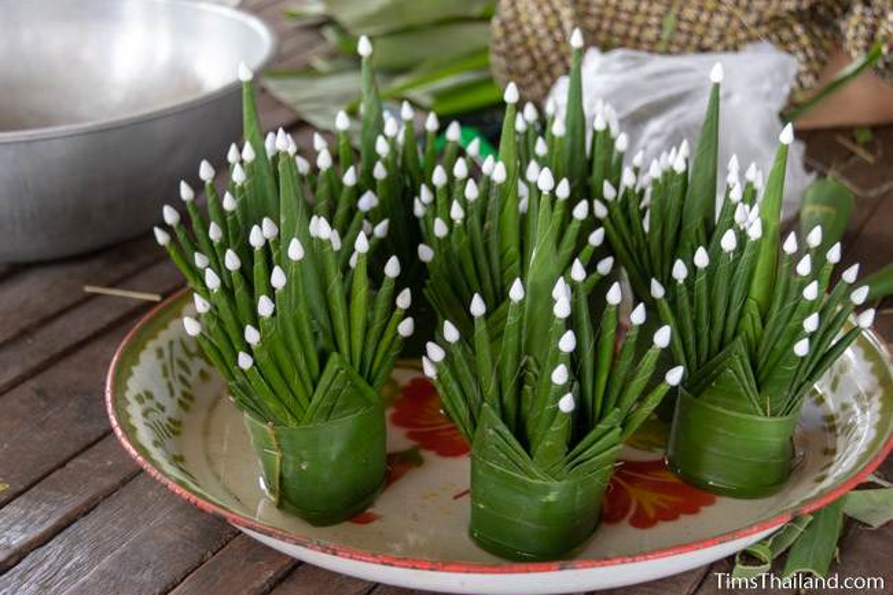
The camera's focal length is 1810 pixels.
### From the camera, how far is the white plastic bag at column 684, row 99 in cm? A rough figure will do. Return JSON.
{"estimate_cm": 121}

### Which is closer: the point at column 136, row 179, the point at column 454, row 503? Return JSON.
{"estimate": "point at column 454, row 503"}

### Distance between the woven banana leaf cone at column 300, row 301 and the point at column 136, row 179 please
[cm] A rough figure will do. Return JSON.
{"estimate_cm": 30}

